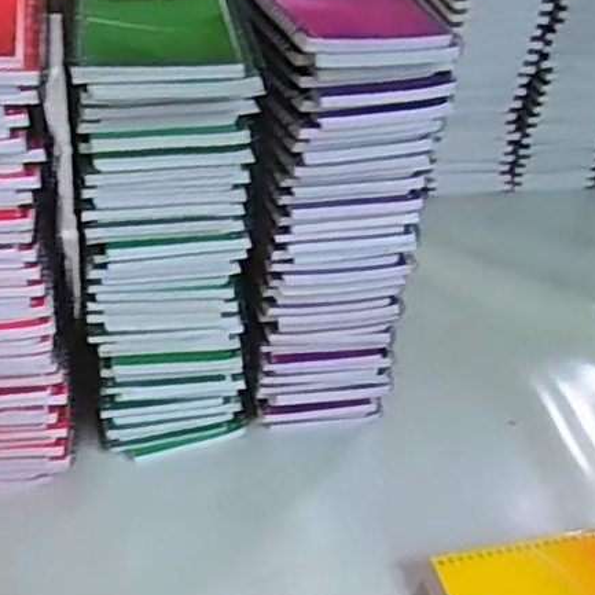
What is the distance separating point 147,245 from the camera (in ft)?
1.56

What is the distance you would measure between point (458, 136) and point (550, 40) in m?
0.12

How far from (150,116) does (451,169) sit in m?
0.49

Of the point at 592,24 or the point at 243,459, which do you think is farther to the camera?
the point at 592,24

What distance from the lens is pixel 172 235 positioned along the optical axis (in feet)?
1.56

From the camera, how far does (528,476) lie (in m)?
0.59

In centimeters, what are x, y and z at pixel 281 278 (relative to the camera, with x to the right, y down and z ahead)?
(-1.0, -1.1, 51.7)

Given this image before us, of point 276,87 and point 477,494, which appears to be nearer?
point 276,87

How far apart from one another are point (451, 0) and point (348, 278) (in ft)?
1.19

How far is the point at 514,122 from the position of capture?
0.85 metres

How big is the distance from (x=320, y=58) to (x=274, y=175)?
8.2 cm

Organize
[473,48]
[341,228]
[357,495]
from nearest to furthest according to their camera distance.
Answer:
[341,228] → [357,495] → [473,48]

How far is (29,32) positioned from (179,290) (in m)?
0.16

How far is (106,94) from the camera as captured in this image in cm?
40.5

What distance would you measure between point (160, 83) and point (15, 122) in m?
0.07

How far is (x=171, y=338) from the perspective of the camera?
1.708 ft

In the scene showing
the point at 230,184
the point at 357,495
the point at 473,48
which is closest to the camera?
the point at 230,184

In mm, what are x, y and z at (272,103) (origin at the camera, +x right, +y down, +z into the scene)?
(-14, -107, 480)

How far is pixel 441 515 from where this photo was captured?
551 millimetres

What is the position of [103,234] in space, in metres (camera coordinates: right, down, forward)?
(-0.106, -0.034, 0.460)

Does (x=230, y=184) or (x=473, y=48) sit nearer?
(x=230, y=184)

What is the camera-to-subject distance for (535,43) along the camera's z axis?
0.81 m

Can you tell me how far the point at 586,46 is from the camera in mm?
828
